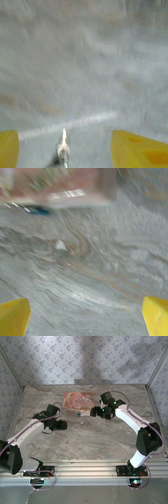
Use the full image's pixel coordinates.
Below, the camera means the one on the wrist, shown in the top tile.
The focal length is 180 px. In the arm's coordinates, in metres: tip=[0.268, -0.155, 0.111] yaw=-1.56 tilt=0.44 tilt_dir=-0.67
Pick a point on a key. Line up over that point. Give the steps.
Key: at (62, 149)
Spot straight below the gripper: (37, 96)
Error right in the picture ~ 0.026 m
Error up in the picture ~ -0.065 m
Picture right, in the arm's axes = (cos(yaw), sin(yaw)) = (cos(-1.56), sin(-1.56)) = (0.011, -1.000)
Picture up, in the arm's axes = (-sin(yaw), cos(yaw)) = (1.000, 0.011)
Move = error right * picture right + error up * picture up = 0.026 * (0.011, -1.000) + (-0.065) * (1.000, 0.011) = (-0.065, -0.027) m
New position = tip + move = (0.268, -0.155) + (-0.065, -0.027) = (0.203, -0.182) m
Distance to move = sqrt((-0.065)**2 + (-0.027)**2) = 0.070 m
Lined up before the move (within 0.02 m)? 0.070 >= 0.02, so no
